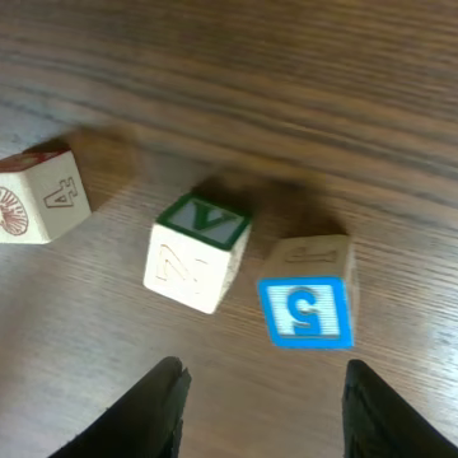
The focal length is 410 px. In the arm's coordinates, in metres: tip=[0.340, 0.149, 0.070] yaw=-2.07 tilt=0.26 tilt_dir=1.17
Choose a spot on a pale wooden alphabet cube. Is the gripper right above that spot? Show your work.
Pale wooden alphabet cube: at (28, 191)
Going straight down, the gripper lands at: (301, 264)
Error right in the image ≈ -0.104 m
Error up in the image ≈ 0.017 m
Image right, in the arm's axes = (cos(yaw), sin(yaw)) = (cos(-2.07), sin(-2.07)) = (-0.479, -0.878)
Image up, in the arm's axes = (-sin(yaw), cos(yaw)) = (0.878, -0.479)
Move = error right · image right + error up · image up = -0.104 · (-0.479, -0.878) + 0.017 · (0.878, -0.479) = (0.065, 0.083) m
Goal = tip + move = (0.340, 0.149) + (0.065, 0.083) = (0.405, 0.232) m
Distance to move = √(0.065² + 0.083²) = 0.105 m
Lined up (within 0.02 m)? 0.105 ≥ 0.02, so no
